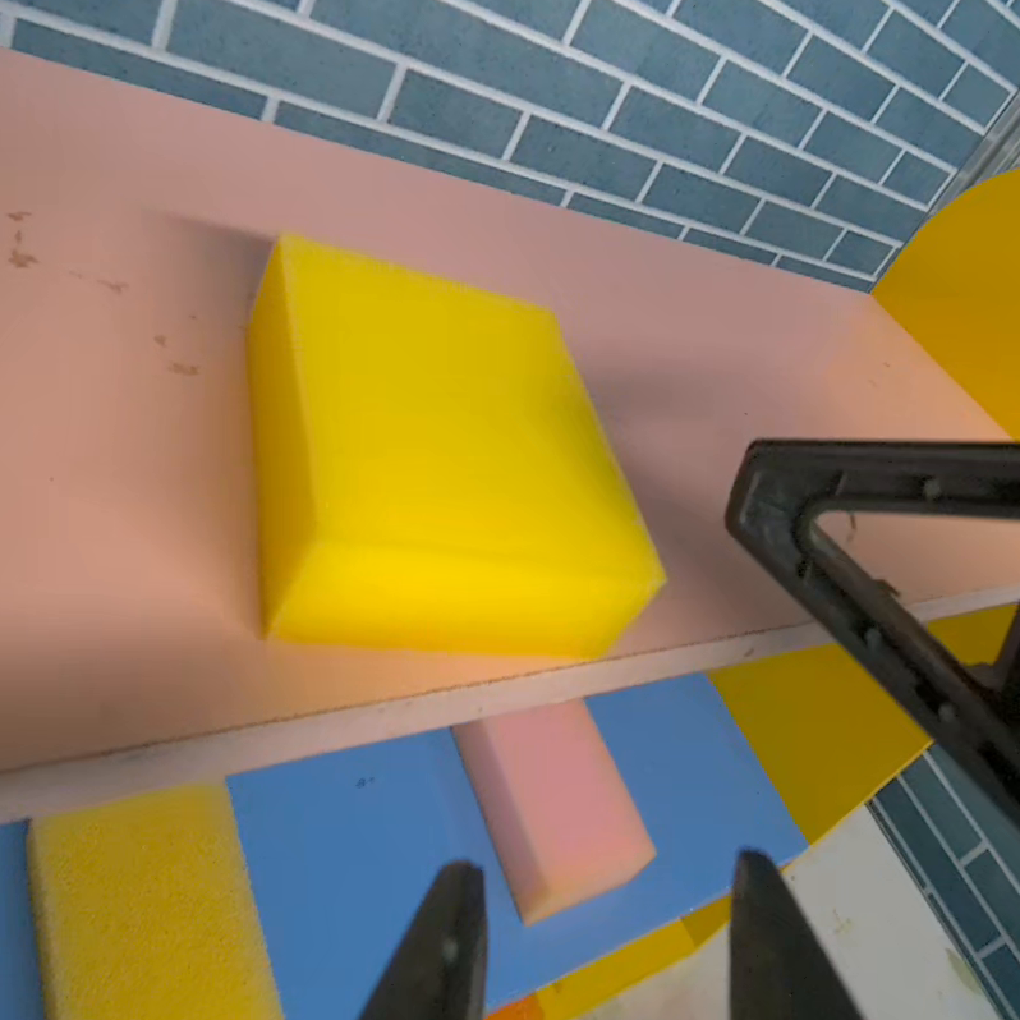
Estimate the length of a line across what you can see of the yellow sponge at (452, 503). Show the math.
Actual span ≈ 7.8 cm
Edges: (445, 649), (464, 286)
Apparent span = √((464 − 445)² + (649 − 286)²) = 363 px
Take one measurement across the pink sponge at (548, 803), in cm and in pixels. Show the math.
Actual span ≈ 7.4 cm
Edges: (489, 827), (618, 777)
Apparent span = √((618 − 489)² + (827 − 777)²) = 138 px
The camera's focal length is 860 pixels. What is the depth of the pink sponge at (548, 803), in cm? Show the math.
Distance = focal length × actual span ÷ apparent span = 860 × 7.4 ÷ 138 = 46.1 cm
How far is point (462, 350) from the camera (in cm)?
18.7
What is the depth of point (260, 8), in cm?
45.0
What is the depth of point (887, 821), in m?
0.87
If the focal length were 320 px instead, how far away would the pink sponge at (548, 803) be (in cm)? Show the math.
Distance = focal length × actual span ÷ apparent span = 320 × 7.4 ÷ 138 = 17.2 cm
